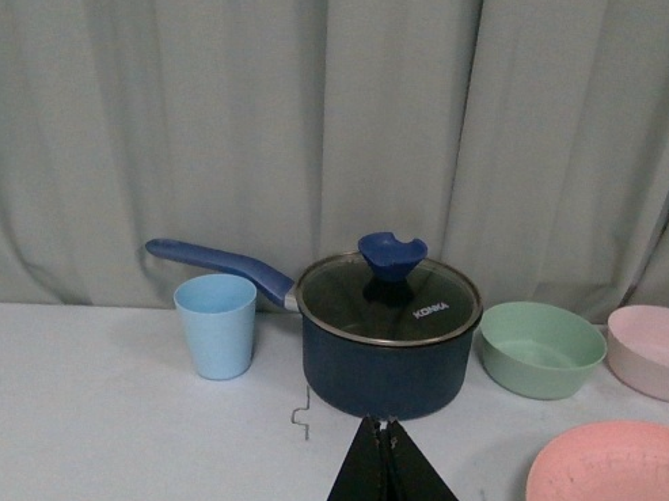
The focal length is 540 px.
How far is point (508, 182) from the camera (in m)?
0.518
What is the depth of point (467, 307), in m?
0.483
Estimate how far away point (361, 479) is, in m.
0.080
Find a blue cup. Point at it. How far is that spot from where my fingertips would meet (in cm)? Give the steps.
Where the fingertips would meet: at (367, 420), depth ~ 10.2 cm
Blue cup: at (219, 356), depth ~ 51.4 cm
Forward = object depth - fingertip depth = 51.4 - 10.2 = 41.2 cm
Right of the fingertips ~ -10.4 cm
Down from the fingertips ~ 2.6 cm
Distance = sqrt(forward**2 + right**2 + down**2) = sqrt(41.2**2 + (-10.4)**2 + 2.6**2) = 42.6 cm
